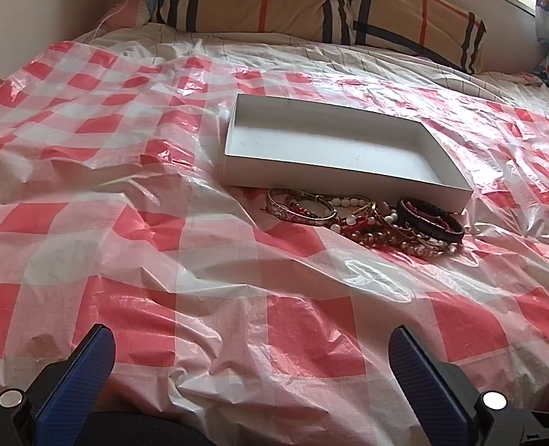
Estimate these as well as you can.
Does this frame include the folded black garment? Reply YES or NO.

NO

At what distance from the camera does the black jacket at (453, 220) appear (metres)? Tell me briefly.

I don't see any black jacket in this image.

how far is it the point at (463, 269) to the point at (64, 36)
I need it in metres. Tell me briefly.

About 1.155 m apart.

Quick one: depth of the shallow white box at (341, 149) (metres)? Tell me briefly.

Maybe 0.440 m.

